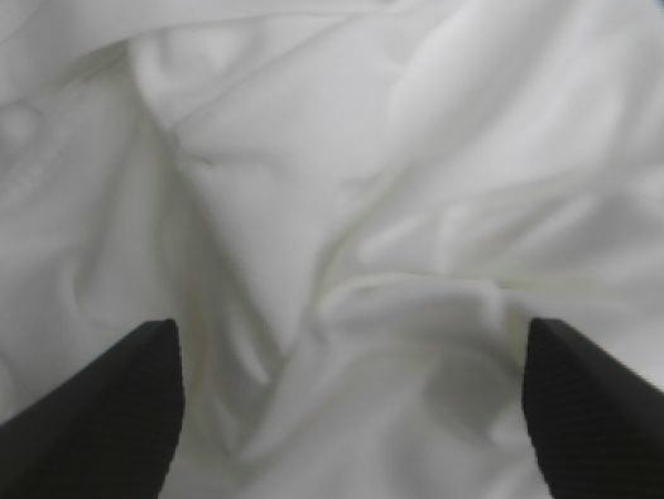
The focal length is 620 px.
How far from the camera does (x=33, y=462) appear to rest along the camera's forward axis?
0.076 metres

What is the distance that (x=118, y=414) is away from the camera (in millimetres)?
95

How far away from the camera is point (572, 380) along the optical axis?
101 mm

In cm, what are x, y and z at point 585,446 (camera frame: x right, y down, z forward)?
(3.8, 3.0, 9.8)

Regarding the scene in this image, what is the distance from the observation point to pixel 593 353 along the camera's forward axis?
0.339 ft

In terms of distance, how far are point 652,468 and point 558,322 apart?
4.3 cm

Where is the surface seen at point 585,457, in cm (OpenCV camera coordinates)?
(3.8, 3.2, 9.8)

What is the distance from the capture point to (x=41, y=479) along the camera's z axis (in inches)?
2.90

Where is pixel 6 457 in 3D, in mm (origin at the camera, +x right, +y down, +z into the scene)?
(-38, 24, 77)

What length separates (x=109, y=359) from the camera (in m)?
0.103

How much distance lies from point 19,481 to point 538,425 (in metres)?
0.085

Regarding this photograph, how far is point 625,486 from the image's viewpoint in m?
0.085

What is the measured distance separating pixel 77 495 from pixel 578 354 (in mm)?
76

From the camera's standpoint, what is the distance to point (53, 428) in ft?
0.275

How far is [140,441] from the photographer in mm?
105
